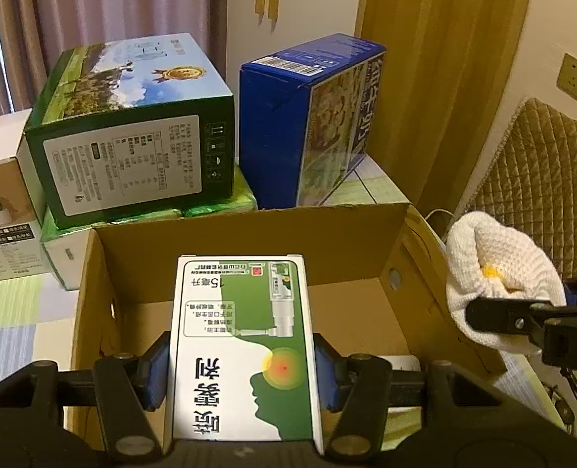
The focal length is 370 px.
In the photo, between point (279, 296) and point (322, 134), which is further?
point (322, 134)

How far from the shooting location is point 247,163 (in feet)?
1.565

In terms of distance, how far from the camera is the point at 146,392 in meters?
0.096

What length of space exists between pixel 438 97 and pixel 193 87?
61.3 centimetres

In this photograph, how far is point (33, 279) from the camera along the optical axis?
403 mm

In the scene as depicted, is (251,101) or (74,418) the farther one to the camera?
(251,101)

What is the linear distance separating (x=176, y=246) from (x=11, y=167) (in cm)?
20.2

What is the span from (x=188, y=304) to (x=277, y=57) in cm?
37.8

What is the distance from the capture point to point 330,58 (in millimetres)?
443

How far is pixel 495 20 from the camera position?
2.109 ft

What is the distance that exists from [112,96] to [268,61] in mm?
188

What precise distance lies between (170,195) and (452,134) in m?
0.742

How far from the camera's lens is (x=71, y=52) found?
0.424m

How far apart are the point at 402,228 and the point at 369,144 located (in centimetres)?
38.6

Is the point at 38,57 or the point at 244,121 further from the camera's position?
the point at 38,57

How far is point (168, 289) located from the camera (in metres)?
0.397

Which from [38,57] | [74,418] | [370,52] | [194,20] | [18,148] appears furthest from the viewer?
[194,20]

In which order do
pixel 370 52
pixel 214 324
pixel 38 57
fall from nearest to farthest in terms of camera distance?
pixel 214 324 → pixel 370 52 → pixel 38 57

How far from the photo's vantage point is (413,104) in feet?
2.369

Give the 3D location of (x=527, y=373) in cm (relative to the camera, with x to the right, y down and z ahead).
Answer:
(33.0, 18.1, 39.7)

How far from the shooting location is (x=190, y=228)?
0.342 m

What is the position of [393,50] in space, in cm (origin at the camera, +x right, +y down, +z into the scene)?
(20.5, -34.4, 61.4)

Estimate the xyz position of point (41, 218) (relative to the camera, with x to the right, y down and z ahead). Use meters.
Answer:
(-0.294, -0.022, 0.372)
